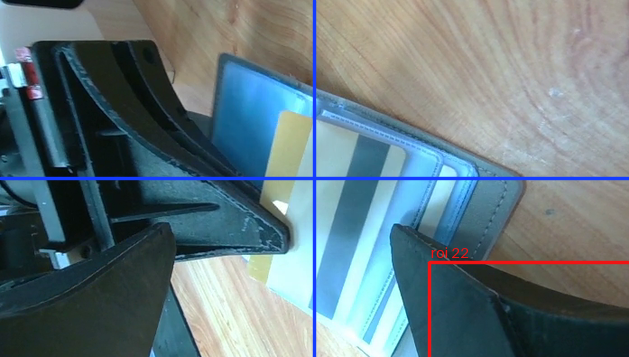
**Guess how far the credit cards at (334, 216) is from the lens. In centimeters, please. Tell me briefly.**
I'd estimate 16.4cm.

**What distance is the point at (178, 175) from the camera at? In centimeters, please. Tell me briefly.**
Approximately 16.8cm.

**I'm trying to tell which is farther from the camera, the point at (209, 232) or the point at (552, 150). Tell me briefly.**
The point at (209, 232) is further.

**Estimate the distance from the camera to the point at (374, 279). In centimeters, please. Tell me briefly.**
About 16.2cm.

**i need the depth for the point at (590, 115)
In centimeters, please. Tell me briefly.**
Close to 11.2cm.

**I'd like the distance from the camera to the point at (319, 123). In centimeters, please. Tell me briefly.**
That's 15.7cm.

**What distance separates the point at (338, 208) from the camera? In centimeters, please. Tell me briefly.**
Roughly 16.2cm from the viewpoint.

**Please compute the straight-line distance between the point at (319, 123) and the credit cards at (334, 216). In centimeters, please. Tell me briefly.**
Close to 3.9cm.

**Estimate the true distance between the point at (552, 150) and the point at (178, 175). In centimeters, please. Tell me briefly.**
Around 14.0cm, point to point.

